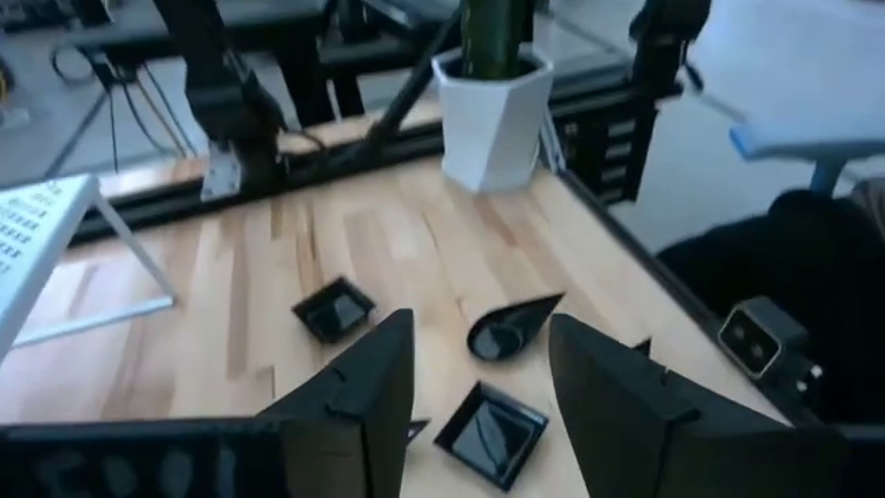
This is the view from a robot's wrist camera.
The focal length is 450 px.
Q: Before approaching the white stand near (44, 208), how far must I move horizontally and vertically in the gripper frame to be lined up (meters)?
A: left by 0.32 meters, down by 0.03 meters
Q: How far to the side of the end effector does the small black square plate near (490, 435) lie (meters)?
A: right by 0.02 meters
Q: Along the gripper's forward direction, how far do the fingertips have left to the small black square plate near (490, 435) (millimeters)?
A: 165 millimeters
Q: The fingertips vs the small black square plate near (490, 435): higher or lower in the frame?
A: higher
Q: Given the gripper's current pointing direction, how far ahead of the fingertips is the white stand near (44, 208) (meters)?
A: 0.23 meters
